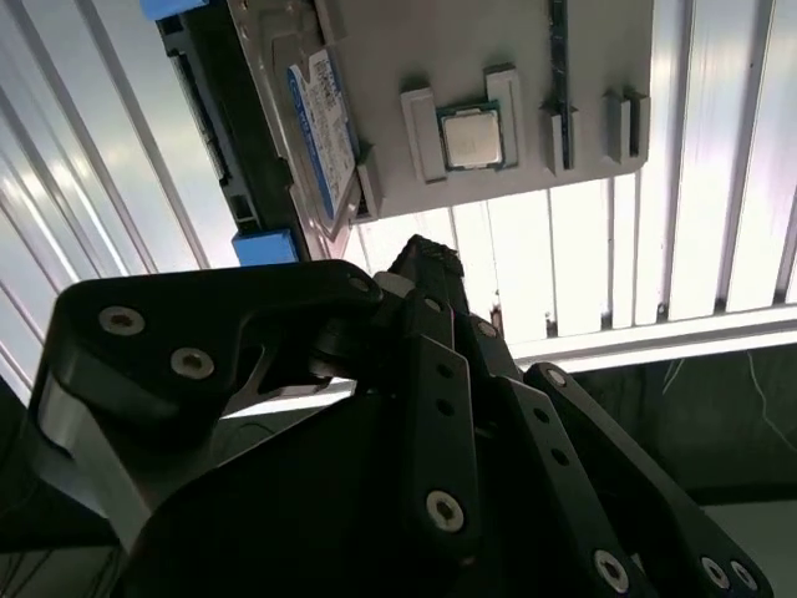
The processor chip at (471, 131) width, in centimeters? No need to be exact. 3 cm
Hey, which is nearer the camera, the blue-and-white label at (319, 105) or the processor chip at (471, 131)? the blue-and-white label
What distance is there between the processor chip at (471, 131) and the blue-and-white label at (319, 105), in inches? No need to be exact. 4 in
